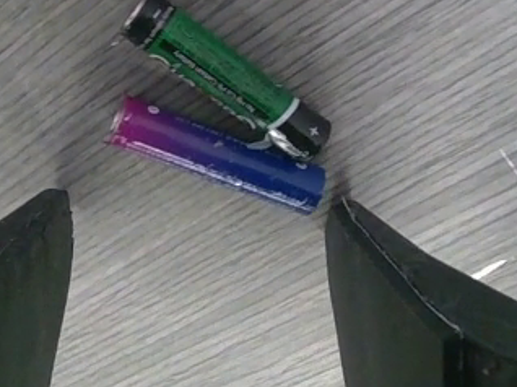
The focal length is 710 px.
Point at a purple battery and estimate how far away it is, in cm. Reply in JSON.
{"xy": [153, 132], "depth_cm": 13.7}
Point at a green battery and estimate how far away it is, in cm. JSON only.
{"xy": [163, 31], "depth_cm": 12.2}
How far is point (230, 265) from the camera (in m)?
0.160
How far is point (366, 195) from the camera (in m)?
0.148
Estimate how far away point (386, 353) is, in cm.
10.0
